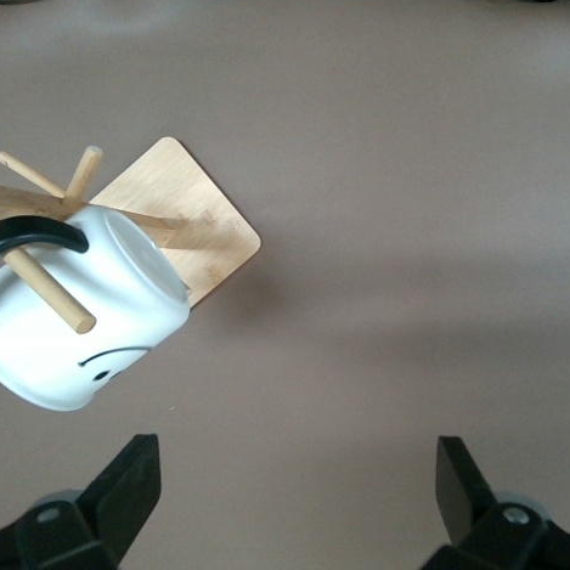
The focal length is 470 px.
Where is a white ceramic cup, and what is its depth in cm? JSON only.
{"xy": [99, 254], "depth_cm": 23.4}
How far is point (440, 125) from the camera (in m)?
0.526
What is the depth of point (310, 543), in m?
0.549
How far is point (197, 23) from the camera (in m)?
0.516
